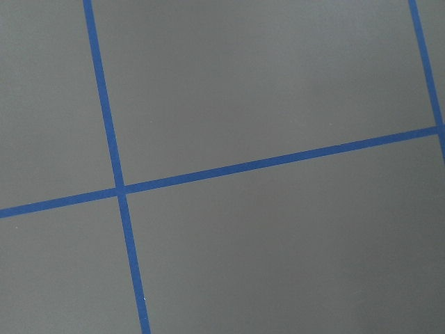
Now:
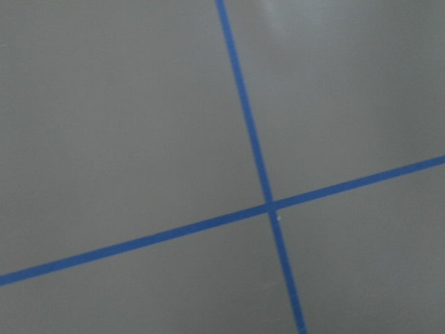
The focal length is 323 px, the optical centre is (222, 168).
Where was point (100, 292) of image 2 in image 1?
[292, 191]
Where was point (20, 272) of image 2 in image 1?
[228, 169]
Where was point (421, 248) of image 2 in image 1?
out of view
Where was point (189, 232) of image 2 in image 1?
[367, 146]
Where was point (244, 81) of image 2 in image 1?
[420, 13]
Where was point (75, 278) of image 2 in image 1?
[272, 177]
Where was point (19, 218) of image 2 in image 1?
[227, 123]
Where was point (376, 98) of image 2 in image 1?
out of view
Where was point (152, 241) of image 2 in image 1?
[336, 152]
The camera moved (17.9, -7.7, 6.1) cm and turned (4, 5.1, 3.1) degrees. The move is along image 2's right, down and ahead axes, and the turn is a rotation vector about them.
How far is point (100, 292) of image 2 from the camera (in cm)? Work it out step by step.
In image 1: (292, 191)
Lens distortion: small
With the camera's turn undone = (292, 191) rotated by (-4, -5.1, -3.1) degrees = (265, 210)
Parallax in x = 265 - 100 = 165 px
Pixels from centre = 265 - 222 = 43 px
Depth = (focal length * move right - pixels from centre * move ahead) / parallax = (323 * 17.9 - 43 * 6.1) / 165 = (5781.7 - 262.3) / 165 = 5519.4 / 165 = 33.5 cm
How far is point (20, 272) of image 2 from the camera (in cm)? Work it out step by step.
In image 1: (228, 169)
Lens distortion: small
With the camera's turn undone = (228, 169) rotated by (-4, -5.1, -3.1) degrees = (200, 192)
Parallax in x = 200 - 20 = 180 px
Pixels from centre = 200 - 222 = -22 px
Depth = (focal length * move right - pixels from centre * move ahead) / parallax = (323 * 17.9 - (-22) * 6.1) / 180 = (5781.7 - (-134.2)) / 180 = 5915.9 / 180 = 32.9 cm
